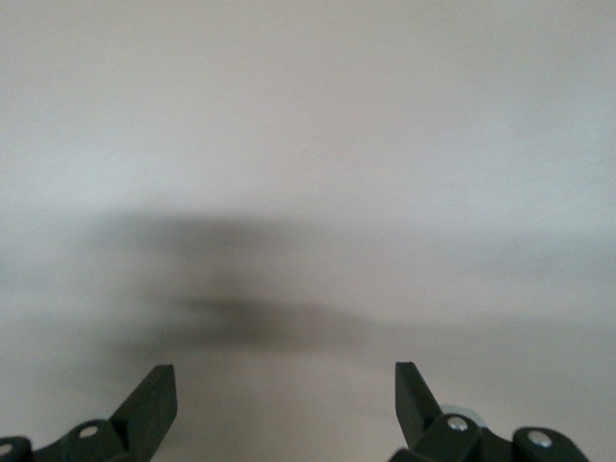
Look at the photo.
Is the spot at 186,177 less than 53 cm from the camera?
yes
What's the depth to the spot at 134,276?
approximately 30.0 cm
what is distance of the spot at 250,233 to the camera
approximately 28.8 cm
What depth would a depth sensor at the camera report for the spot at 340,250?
approximately 28.1 cm
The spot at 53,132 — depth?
approximately 30.2 cm
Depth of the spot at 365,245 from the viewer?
approximately 27.8 cm
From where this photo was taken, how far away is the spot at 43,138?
approximately 30.3 cm
